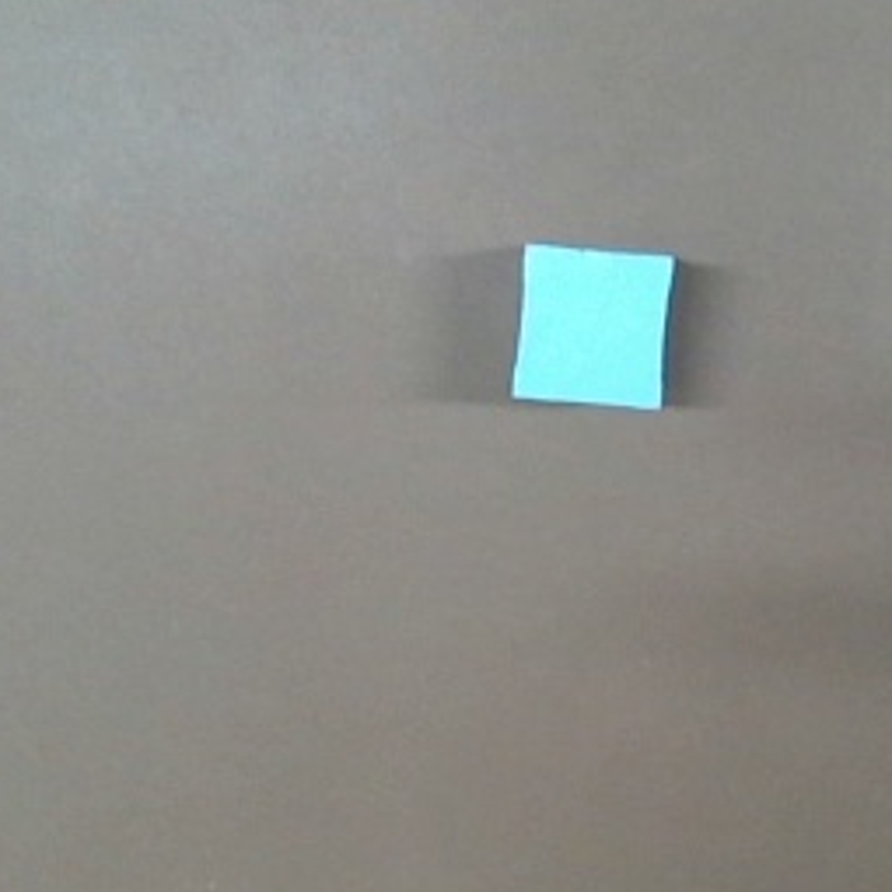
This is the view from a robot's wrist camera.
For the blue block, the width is 2.2 inches.
